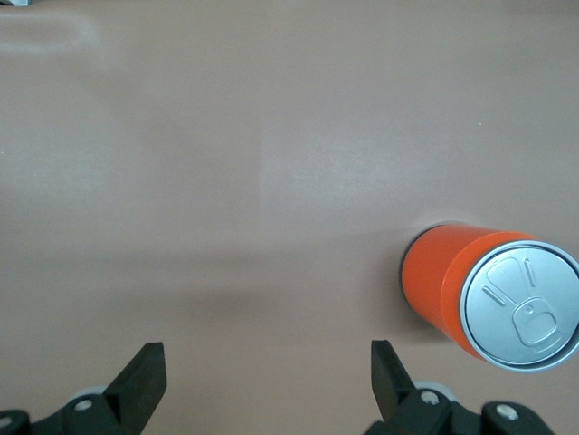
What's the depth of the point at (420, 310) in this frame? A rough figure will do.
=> Somewhere near 57 centimetres.
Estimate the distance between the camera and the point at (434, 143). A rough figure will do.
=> Close to 62 centimetres.
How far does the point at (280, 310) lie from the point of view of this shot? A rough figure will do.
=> The point at (280, 310) sits about 63 centimetres away.
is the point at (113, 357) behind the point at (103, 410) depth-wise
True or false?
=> true
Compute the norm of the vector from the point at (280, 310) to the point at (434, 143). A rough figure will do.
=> It comes to 41 centimetres.
